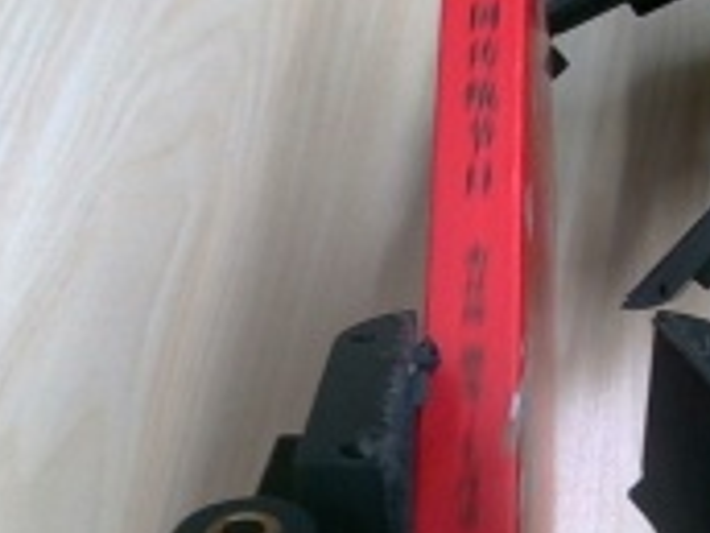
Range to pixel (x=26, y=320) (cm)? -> 28.2 cm.
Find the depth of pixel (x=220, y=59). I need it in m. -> 0.318 m.
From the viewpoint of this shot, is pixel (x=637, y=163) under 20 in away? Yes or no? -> Yes.
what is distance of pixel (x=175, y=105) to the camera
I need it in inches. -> 12.2 in.
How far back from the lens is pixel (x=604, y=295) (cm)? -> 28.5 cm.
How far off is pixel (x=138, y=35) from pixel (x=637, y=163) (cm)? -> 17.6 cm.
